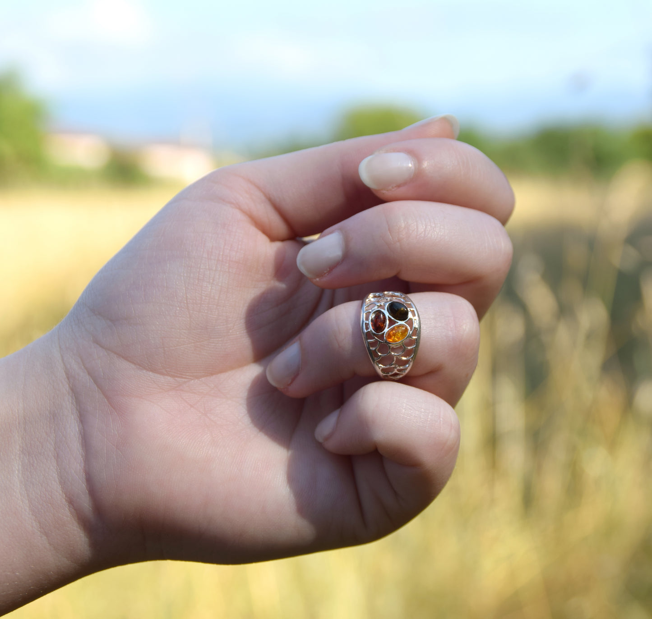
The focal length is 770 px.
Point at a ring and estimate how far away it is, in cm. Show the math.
Position in the image: (390, 333)
Opposite edges: (385, 292), (396, 380)
Apparent size = sqrt((396 - 385)^2 + (380 - 292)^2) = 89 px
Real size ≈ 1.9 cm
Distance = focal length * real size / apparent size = 770 * 1.9 / 89 = 16.4 cm
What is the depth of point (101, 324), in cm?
19.2
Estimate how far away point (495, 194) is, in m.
0.186
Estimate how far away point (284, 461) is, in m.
0.185
